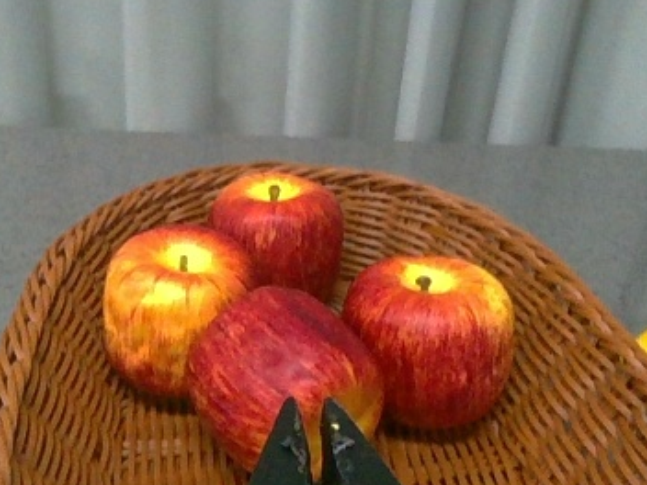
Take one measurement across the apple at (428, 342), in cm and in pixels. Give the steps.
Actual size ≈ 7.2 cm
Edges: (428, 256), (428, 427)
Size in the image = 427 - 256 = 171 px
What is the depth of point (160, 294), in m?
0.292
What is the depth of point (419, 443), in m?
0.311
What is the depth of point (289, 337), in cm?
26.3
